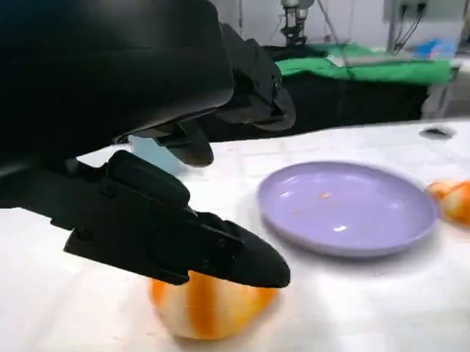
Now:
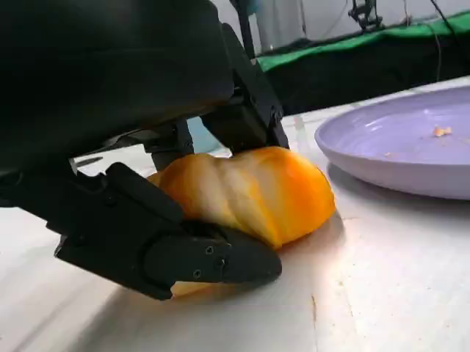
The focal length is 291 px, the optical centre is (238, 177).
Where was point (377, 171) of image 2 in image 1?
[286, 231]
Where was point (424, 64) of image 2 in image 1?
[331, 99]
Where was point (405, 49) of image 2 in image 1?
[319, 85]
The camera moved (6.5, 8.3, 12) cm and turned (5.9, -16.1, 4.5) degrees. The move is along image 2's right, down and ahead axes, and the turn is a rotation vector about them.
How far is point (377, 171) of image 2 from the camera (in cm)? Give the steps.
In image 1: (286, 231)
Lens distortion: small
Corrected for the turn = (286, 231) rotated by (-5.9, 16.1, -4.5) degrees = (385, 262)
Disparity in y = 262 - 171 = 91 px
Pixels from centre = 262 - 177 = 85 px
Depth = (focal length * move down - pixels from centre * move ahead) / disparity = (291 * 8.3 - 85 * 12) / 91 = (2415.3 - 1020) / 91 = 1395.3 / 91 = 15.3 cm
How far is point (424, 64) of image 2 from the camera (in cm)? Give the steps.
In image 1: (331, 99)
Lens distortion: small
Corrected for the turn = (331, 99) rotated by (-5.9, 16.1, -4.5) degrees = (423, 111)
Disparity in y = 111 - 64 = 47 px
Pixels from centre = 111 - 177 = -66 px
Depth = (focal length * move down - pixels from centre * move ahead) / disparity = (291 * 8.3 - (-66) * 12) / 47 = (2415.3 - (-792)) / 47 = 3207.3 / 47 = 68.2 cm
